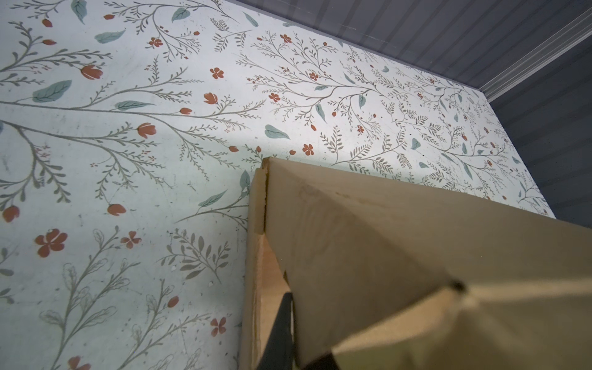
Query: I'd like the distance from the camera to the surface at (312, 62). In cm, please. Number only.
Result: 33.8
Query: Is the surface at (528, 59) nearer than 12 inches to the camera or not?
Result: No
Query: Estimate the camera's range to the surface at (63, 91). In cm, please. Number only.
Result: 18.3
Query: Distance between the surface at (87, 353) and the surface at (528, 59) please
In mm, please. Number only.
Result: 954
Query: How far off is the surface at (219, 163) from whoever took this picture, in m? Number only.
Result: 0.214
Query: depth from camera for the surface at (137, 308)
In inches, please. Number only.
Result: 5.8
